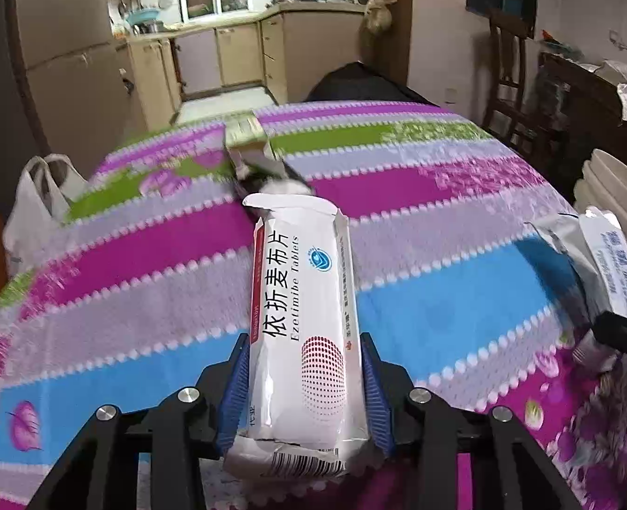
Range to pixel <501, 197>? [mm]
241 millimeters.
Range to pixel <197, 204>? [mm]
230 millimeters.
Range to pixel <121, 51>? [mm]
957 millimeters.
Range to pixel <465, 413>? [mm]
70 millimeters.
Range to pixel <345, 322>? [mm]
121 millimeters.
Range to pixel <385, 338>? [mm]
145 millimeters.
